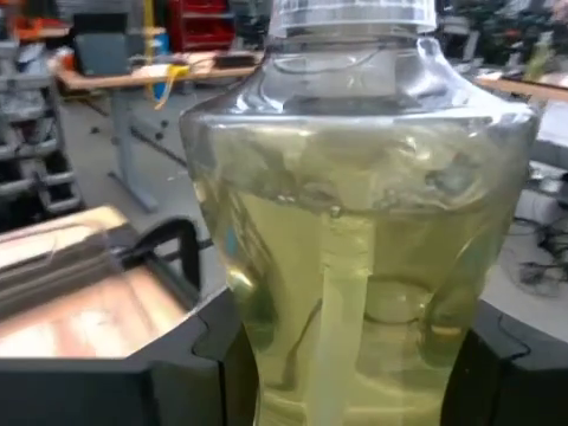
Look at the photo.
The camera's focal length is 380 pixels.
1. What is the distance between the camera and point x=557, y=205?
2587 mm.
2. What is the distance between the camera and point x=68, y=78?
1799 mm.
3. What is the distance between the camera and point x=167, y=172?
2804 mm.
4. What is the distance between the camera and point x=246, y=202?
64 mm.
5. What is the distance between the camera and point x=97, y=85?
1807 mm.
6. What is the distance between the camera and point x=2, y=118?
1699 mm.
